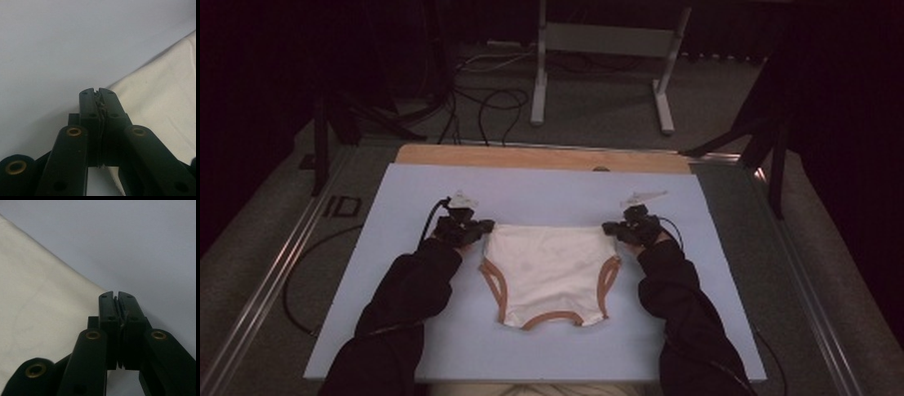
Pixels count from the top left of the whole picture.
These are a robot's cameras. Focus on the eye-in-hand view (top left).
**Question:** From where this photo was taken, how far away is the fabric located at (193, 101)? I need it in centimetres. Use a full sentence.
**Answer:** Measured from the camera, the fabric located at (193, 101) is 16.5 cm away.

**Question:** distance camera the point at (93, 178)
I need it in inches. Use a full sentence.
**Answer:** Along the camera's viewing axis, the point at (93, 178) is 4.4 in out.

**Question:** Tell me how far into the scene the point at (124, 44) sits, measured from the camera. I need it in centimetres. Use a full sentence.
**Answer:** The point at (124, 44) has a depth from the camera of 18.8 cm.

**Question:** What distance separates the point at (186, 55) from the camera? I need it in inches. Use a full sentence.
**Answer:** In this image, the depth of the point at (186, 55) is roughly 7.7 in.

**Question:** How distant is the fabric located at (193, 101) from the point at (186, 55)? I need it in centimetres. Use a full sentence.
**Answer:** The real-world distance between the point at (186, 55) and the fabric located at (193, 101) is approximately 5.8 cm.

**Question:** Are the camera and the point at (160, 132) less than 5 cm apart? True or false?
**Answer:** false

